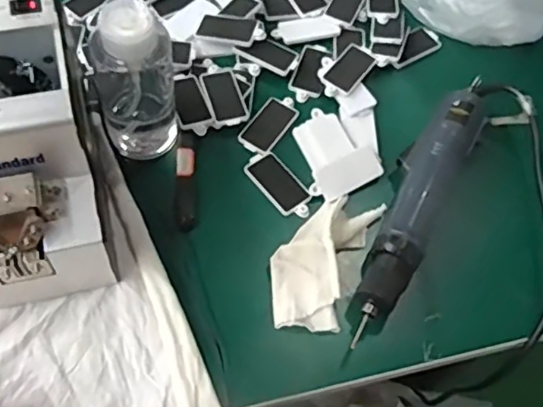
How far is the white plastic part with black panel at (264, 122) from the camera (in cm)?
55.4
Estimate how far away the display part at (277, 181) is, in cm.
52.2
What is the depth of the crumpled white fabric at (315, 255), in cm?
47.8
